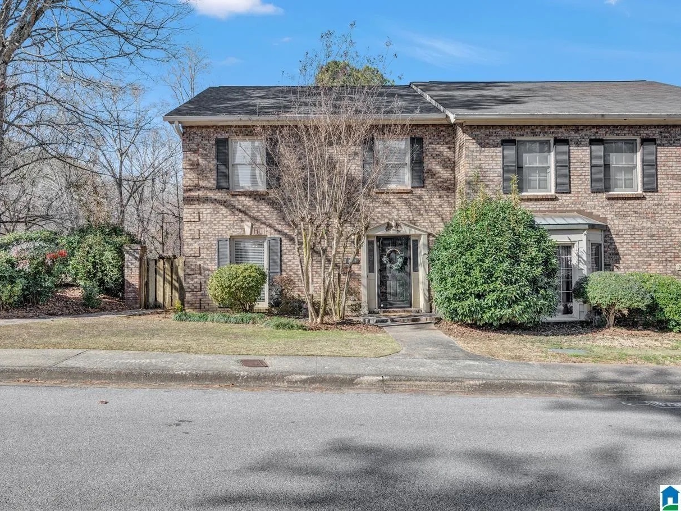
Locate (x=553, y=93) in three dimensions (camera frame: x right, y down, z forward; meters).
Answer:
(6.48, -4.93, 16.99)

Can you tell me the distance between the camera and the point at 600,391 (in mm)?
7597

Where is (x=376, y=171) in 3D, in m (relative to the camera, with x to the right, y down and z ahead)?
(0.81, -1.88, 12.55)

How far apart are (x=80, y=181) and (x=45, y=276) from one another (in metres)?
8.84

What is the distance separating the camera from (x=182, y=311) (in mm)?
14717

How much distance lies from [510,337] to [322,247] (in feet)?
15.8

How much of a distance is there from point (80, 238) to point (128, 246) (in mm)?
2135

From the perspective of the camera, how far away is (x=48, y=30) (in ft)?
46.1

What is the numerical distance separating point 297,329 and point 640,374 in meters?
6.44

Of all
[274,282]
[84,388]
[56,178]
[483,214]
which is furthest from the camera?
[56,178]

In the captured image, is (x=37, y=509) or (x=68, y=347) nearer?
(x=37, y=509)

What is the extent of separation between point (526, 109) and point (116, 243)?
12417 mm

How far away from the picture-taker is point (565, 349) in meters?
10.5

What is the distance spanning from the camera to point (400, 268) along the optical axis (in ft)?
49.8

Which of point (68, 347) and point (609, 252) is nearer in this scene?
point (68, 347)

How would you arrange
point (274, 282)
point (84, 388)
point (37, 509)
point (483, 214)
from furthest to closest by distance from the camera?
point (274, 282)
point (483, 214)
point (84, 388)
point (37, 509)

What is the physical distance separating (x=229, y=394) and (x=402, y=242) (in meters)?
9.14

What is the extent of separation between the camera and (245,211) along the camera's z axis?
15.0 metres

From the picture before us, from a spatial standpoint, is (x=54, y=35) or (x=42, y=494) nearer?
(x=42, y=494)

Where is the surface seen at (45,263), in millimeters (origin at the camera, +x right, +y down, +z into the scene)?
(-7990, 220, 15228)

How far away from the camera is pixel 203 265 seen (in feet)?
49.3

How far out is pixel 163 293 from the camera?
16.2 m

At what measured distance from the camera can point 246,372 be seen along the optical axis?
760 centimetres
